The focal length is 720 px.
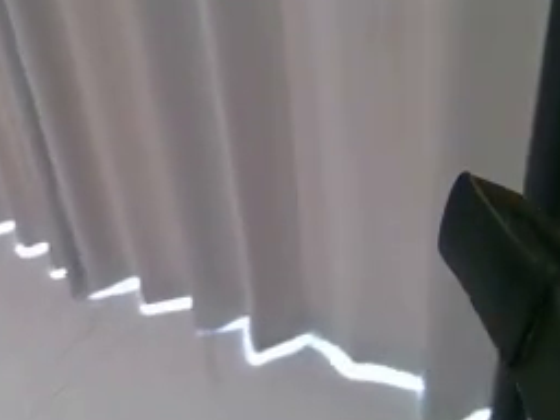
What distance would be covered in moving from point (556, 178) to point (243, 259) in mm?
1101

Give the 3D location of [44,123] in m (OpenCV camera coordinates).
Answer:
(-0.518, -0.192, 1.499)

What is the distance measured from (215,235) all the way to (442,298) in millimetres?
470

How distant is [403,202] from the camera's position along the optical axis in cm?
120.1

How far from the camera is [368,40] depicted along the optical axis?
1.078 meters

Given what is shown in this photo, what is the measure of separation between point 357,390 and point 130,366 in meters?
0.485

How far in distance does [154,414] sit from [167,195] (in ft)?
1.493

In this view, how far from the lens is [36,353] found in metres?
1.596

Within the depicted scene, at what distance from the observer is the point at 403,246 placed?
4.110 feet

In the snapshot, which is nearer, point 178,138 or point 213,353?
point 178,138

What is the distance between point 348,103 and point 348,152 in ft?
0.286

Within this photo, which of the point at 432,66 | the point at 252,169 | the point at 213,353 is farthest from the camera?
the point at 213,353

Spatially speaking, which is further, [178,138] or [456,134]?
[178,138]

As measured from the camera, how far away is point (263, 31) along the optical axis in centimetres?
115.8

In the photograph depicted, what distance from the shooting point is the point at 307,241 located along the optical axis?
4.529 ft

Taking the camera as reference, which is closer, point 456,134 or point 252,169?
point 456,134

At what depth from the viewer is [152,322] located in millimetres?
1657

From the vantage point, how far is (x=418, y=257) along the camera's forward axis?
124.5 cm

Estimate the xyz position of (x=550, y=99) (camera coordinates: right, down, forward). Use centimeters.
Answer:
(11.2, -4.7, 33.7)

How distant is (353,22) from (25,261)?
1.225 meters

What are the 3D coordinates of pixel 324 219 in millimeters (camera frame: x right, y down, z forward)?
(73, 19, 1320)

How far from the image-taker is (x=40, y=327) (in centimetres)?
166.7

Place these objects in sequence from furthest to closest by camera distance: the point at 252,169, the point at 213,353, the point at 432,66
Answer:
the point at 213,353 > the point at 252,169 > the point at 432,66
